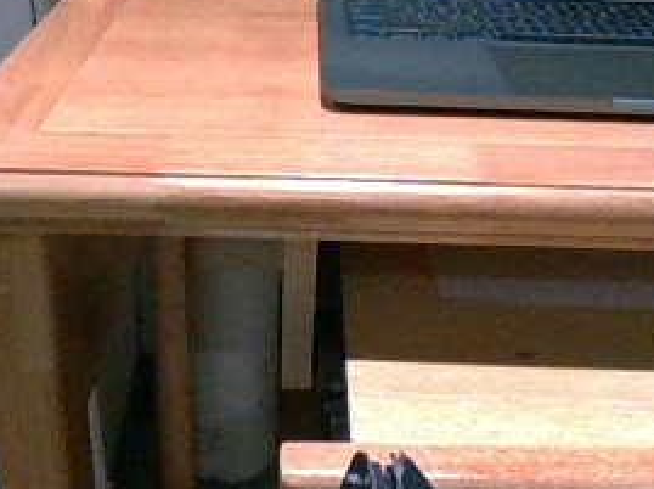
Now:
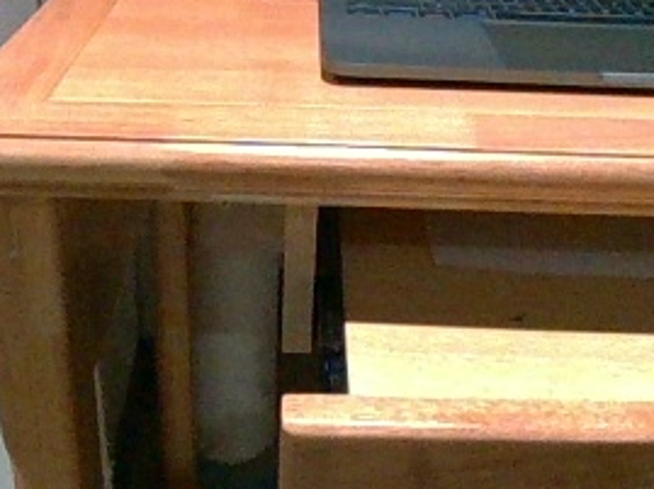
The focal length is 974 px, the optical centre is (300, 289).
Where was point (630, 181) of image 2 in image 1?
[642, 215]
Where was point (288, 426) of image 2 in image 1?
[286, 477]
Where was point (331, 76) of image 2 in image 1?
[331, 103]
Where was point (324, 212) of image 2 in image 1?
[324, 246]
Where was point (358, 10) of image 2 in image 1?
[359, 32]
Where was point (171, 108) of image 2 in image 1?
[165, 138]
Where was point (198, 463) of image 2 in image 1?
[198, 482]
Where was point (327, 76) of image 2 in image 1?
[326, 103]
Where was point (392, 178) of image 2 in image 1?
[394, 213]
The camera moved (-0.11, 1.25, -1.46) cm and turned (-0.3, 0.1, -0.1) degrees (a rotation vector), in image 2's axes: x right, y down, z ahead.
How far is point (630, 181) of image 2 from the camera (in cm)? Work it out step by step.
Same point in image 1: (642, 215)
Lens distortion: small
Corrected for the turn = (642, 215) rotated by (0.3, -0.1, 0.1) degrees = (640, 211)
Shift in y = 211 − 181 = 30 px
Pixels from centre = 211 − 289 = -78 px
Depth = (focal length × move down − pixels from centre × move ahead) ÷ shift = (974 × 1.25 − (-78) × (-1.46)) ÷ 30 = (1217.5 − 113.88) ÷ 30 = 1103.62 ÷ 30 = 36.8 cm
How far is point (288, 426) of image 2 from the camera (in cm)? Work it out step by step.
Same point in image 1: (286, 477)
Lens distortion: small
Corrected for the turn = (286, 477) rotated by (0.3, -0.1, 0.1) degrees = (284, 472)
Shift in y = 472 − 426 = 46 px
Pixels from centre = 472 − 289 = 183 px
Depth = (focal length × move down − pixels from centre × move ahead) ÷ shift = (974 × 1.25 − 183 × (-1.46)) ÷ 46 = (1217.5 − (-267.18)) ÷ 46 = 1484.68 ÷ 46 = 32.3 cm
